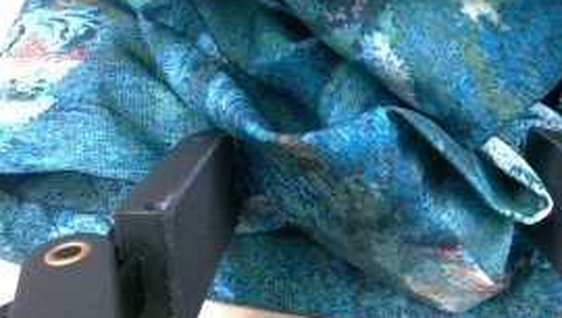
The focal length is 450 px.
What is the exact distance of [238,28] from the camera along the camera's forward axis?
84mm

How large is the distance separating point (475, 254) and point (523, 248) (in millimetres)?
18

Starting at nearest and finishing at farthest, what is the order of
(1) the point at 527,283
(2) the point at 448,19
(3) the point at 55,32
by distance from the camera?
(2) the point at 448,19 < (1) the point at 527,283 < (3) the point at 55,32

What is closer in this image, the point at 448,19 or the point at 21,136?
the point at 448,19

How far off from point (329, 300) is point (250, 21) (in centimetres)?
6.1

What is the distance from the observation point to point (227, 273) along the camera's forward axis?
9.3cm

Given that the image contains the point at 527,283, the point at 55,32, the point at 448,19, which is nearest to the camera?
the point at 448,19

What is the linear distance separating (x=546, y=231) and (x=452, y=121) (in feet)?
0.11

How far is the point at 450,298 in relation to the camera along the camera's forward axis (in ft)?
0.27

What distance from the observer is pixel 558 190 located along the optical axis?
0.08 metres

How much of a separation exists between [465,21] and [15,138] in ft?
0.28

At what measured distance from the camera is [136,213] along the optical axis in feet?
0.23

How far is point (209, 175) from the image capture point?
0.08 meters

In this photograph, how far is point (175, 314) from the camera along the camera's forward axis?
73mm

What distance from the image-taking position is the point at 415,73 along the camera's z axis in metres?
0.07

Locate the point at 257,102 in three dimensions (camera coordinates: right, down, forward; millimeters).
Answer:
(-4, -11, 86)

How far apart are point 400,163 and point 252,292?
0.04 meters

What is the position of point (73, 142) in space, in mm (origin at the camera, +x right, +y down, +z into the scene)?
(-41, -4, 96)

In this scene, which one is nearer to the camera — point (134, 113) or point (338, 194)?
point (338, 194)

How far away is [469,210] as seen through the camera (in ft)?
0.25

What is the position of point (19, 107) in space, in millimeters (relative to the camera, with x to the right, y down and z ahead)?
(-53, -11, 100)

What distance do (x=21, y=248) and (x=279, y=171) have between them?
5.3 centimetres

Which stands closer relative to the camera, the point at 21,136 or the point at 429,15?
the point at 429,15
